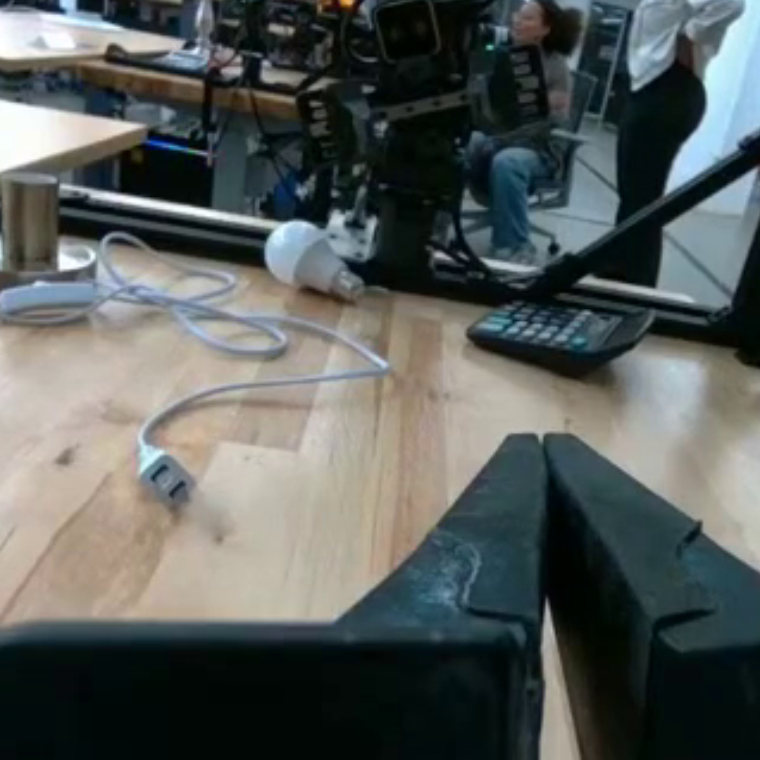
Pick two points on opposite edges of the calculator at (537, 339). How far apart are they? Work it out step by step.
Physical size ~ 14.1 cm
Endpoints: (467, 335), (634, 345)
Size in pixels = sqrt((634 - 467)**2 + (345 - 335)**2) = 167 px
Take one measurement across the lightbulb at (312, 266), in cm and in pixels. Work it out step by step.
Physical size ~ 8.9 cm
Endpoints: (275, 229), (344, 298)
Size in pixels = sqrt((344 - 275)**2 + (298 - 229)**2) = 98 px
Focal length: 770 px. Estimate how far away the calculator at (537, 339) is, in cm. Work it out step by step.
Distance from the camera = focal length * physical size / size in pixels = 770 * 14.1 / 167 = 65.0 cm
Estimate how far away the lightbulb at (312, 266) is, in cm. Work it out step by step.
Distance from the camera = focal length * physical size / size in pixels = 770 * 8.9 / 98 = 69.9 cm
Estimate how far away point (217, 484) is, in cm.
40.6
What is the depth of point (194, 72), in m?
2.279
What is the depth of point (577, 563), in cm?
8.1
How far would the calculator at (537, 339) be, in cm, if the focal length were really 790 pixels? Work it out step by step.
Distance from the camera = focal length * physical size / size in pixels = 790 * 14.1 / 167 = 66.7 cm
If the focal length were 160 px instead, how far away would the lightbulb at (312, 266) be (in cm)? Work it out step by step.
Distance from the camera = focal length * physical size / size in pixels = 160 * 8.9 / 98 = 14.5 cm
